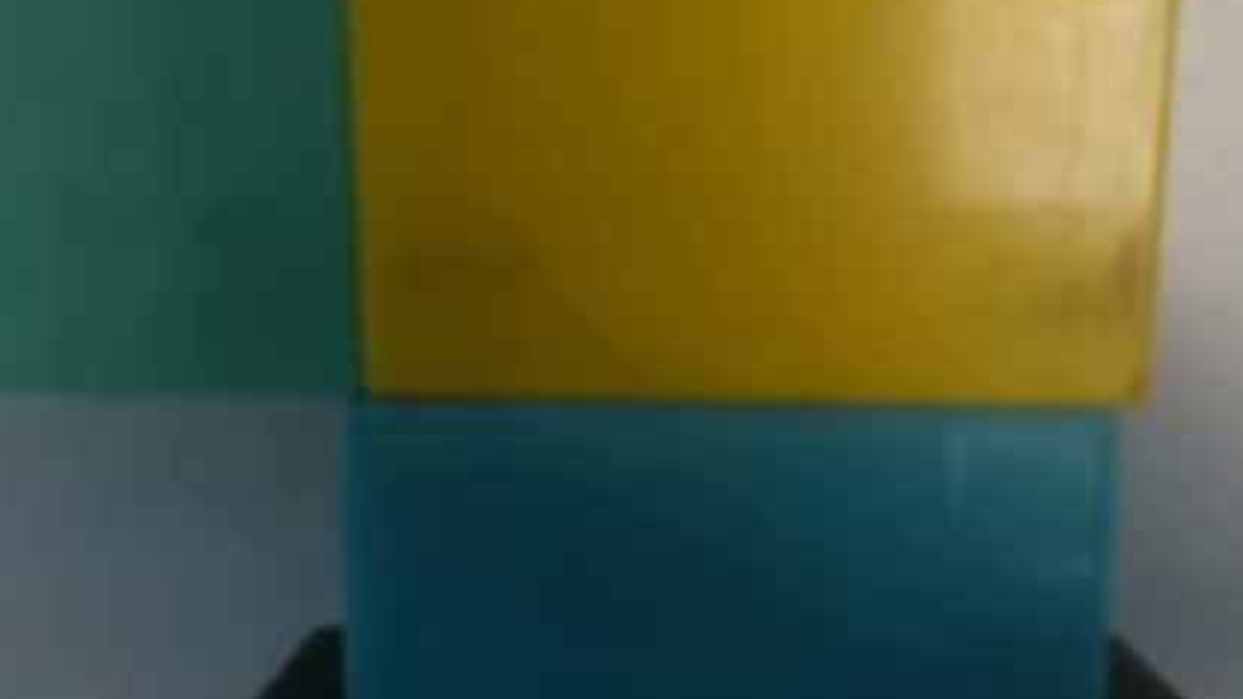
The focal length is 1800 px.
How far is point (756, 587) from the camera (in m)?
0.092
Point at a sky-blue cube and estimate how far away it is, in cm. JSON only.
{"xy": [733, 691], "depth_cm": 9.3}
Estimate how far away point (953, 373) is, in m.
0.088
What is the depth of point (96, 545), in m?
0.141
